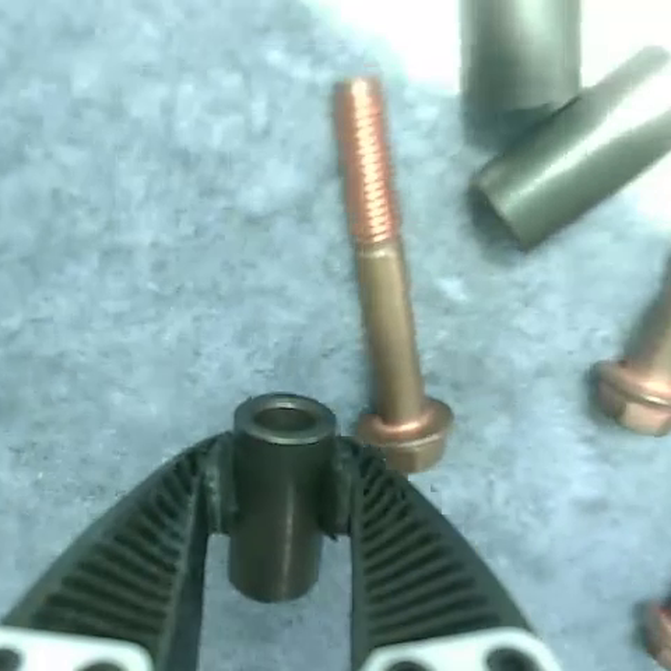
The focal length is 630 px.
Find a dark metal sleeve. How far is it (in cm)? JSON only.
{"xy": [626, 122], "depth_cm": 9.8}
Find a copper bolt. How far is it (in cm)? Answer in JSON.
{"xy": [646, 394], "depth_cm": 11.8}
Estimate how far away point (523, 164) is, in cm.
10.2
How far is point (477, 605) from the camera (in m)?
0.08
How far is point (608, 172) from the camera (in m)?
0.10
